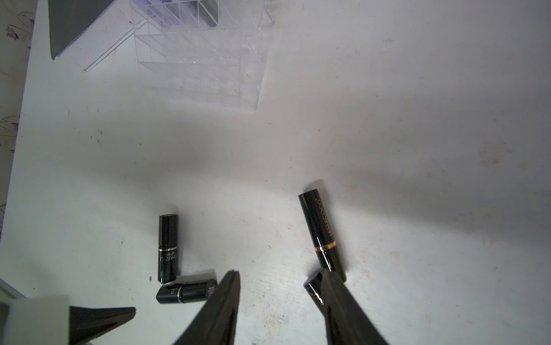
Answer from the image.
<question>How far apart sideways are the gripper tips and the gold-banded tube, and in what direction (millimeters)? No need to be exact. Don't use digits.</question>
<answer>Right: thirty-nine millimetres</answer>
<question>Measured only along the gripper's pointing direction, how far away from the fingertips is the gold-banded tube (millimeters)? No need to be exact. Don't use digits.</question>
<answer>Sixty-nine millimetres</answer>
